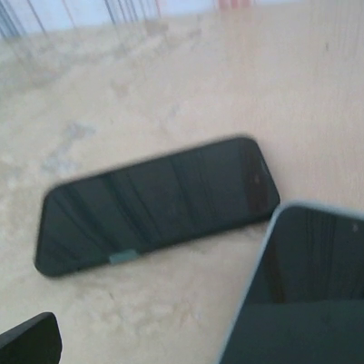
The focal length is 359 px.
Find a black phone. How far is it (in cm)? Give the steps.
Location: (155, 203)
Opposite edges: (37, 236), (270, 173)
Size in pixels = sqrt((270 - 37)^2 + (236 - 173)^2) = 241 px
Real size: about 15.1 cm
Distance from the camera = focal length * real size / size in pixels = 359 * 15.1 / 241 = 22.5 cm
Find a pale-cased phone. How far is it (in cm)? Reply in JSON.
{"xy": [323, 316], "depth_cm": 16.7}
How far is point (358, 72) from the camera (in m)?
0.296
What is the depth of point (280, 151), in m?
0.251
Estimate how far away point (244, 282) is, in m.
0.193
